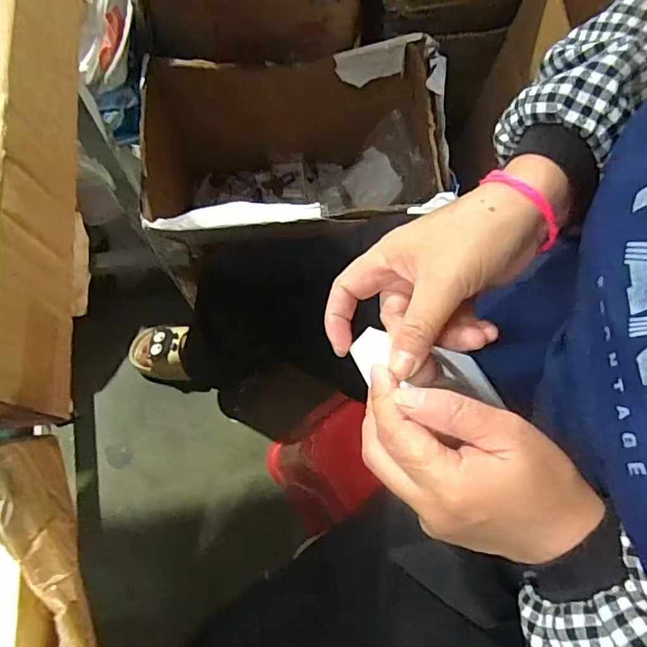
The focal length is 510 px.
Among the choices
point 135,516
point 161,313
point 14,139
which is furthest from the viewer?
point 161,313

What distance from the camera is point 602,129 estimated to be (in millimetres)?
254

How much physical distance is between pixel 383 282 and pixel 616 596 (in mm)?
181

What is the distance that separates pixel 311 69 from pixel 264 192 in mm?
257

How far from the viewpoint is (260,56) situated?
2.643ft

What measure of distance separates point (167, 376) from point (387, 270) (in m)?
0.74

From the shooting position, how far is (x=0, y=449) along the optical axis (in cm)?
17.4

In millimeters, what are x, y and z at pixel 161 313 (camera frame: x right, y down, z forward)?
(-322, -21, 1015)

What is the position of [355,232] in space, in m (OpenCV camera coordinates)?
(0.042, -0.121, 0.677)

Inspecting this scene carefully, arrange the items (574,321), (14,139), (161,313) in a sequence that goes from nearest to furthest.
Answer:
(14,139)
(574,321)
(161,313)

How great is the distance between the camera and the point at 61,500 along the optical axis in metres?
0.19

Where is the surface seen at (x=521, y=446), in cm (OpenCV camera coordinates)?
(8.9, 5.5, 22.9)

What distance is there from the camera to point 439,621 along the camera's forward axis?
40.3 centimetres

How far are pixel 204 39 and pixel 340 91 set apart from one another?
0.22 meters

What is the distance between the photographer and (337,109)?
84.3 cm

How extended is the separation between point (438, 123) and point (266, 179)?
35.2 centimetres

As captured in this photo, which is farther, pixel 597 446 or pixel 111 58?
pixel 111 58

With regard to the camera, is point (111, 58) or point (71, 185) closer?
point (71, 185)

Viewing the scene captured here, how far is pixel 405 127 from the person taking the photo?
0.88 metres

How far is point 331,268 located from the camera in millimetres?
689

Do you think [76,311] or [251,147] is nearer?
[76,311]

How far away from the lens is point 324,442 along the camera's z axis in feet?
1.72

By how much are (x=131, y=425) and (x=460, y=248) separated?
848 mm
